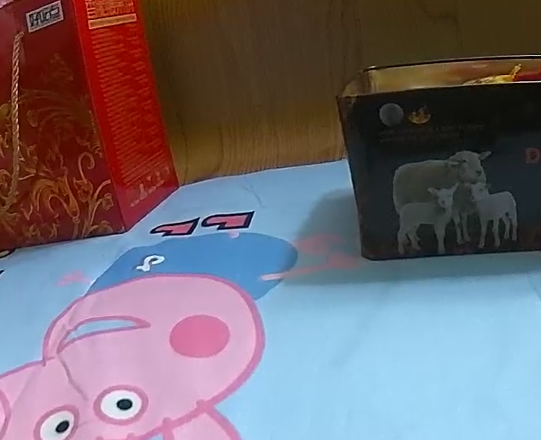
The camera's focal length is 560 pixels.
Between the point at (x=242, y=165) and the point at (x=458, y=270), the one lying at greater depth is the point at (x=242, y=165).
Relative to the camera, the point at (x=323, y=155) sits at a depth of 49 centimetres.
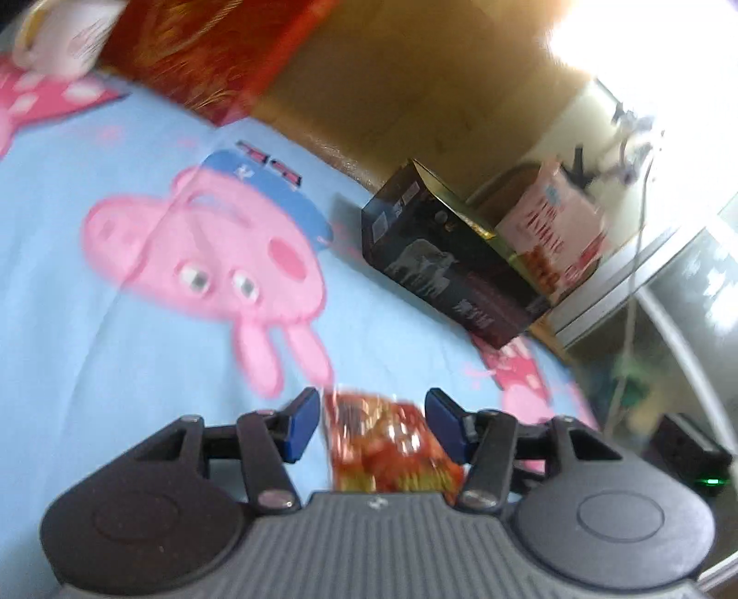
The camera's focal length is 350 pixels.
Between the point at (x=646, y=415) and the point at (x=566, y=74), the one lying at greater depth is the point at (x=646, y=415).
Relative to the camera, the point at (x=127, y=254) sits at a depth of 13 centimetres.
